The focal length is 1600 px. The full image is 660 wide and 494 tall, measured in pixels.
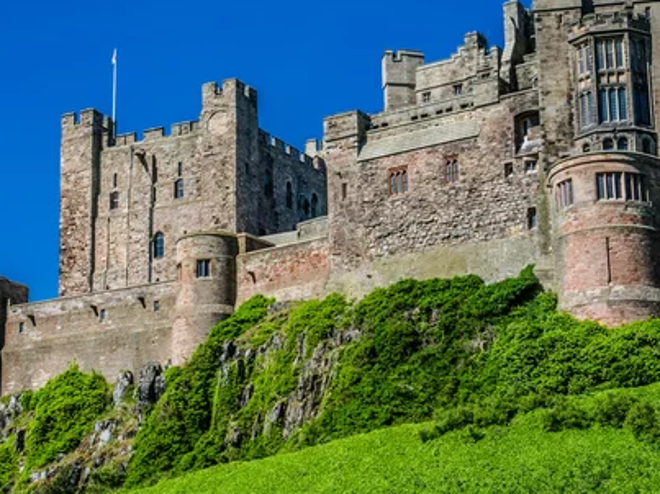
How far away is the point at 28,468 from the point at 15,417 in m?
4.08

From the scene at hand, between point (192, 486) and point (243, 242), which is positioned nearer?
point (192, 486)

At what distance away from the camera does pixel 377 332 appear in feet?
205

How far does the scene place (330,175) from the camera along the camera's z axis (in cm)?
6947

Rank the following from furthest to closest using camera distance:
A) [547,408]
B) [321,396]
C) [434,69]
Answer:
[434,69]
[321,396]
[547,408]

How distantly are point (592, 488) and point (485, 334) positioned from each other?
53.3 ft

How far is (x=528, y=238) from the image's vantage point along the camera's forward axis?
206ft

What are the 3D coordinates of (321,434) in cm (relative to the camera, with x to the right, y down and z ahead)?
(-30, 688, 5893)

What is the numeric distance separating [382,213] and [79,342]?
16498 millimetres

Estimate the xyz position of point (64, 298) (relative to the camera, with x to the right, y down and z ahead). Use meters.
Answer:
(-12.47, 2.42, 75.56)

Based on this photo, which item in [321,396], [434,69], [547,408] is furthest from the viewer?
[434,69]

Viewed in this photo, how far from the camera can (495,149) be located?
215ft

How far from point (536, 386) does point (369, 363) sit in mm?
7831

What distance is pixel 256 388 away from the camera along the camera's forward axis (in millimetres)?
64521

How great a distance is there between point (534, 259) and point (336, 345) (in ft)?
28.0

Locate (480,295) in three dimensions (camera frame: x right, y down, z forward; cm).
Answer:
(580, 186, 6161)

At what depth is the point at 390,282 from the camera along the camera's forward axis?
66.0m

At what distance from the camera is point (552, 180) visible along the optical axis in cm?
6047

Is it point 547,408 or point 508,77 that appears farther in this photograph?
point 508,77

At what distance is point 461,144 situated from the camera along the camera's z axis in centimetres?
6637

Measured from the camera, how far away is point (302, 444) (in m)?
58.8

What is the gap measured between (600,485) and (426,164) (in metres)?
25.0
